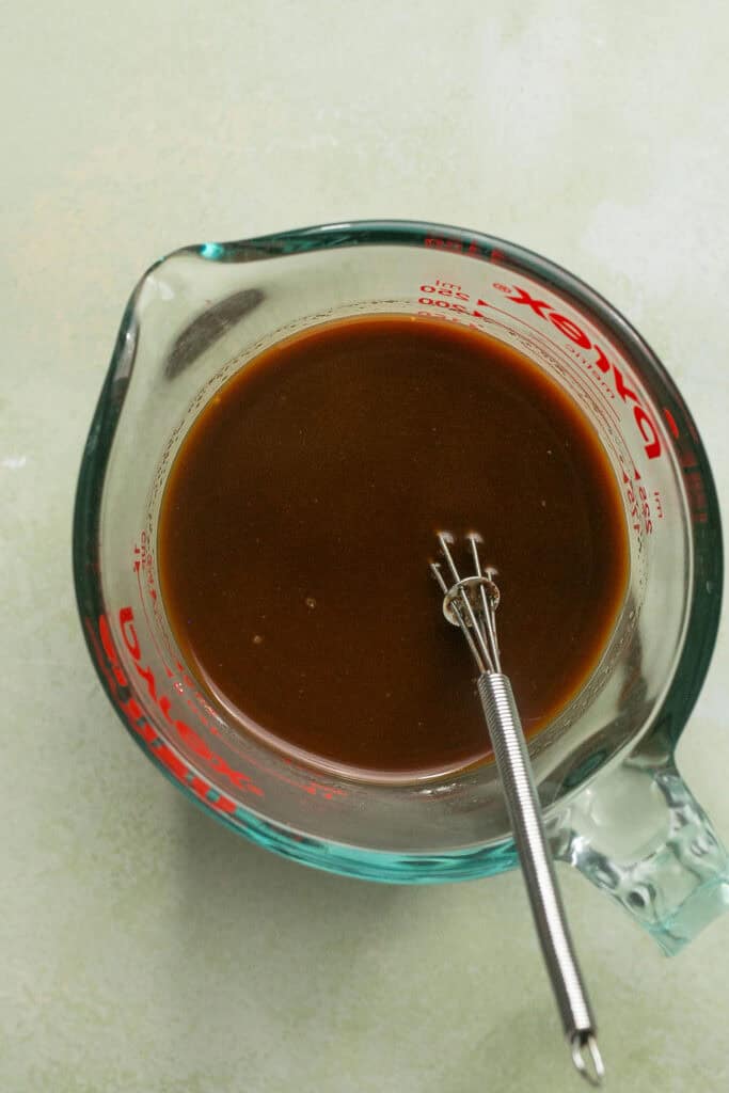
The camera is separated from the glass rim by 13.7 inches.
The camera depth at the brown sauce is 14.7 inches.
Taking depth into account, the brown sauce located at [364, 542] and the stainless steel whisk located at [522, 795] are 3.2 inches apart.
